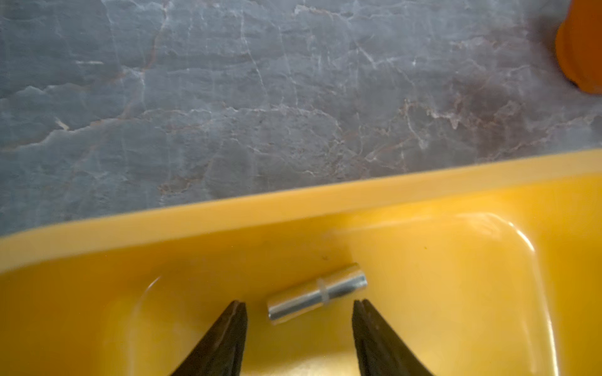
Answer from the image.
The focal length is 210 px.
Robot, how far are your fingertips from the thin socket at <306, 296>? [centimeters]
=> Something like 0.6 centimeters.
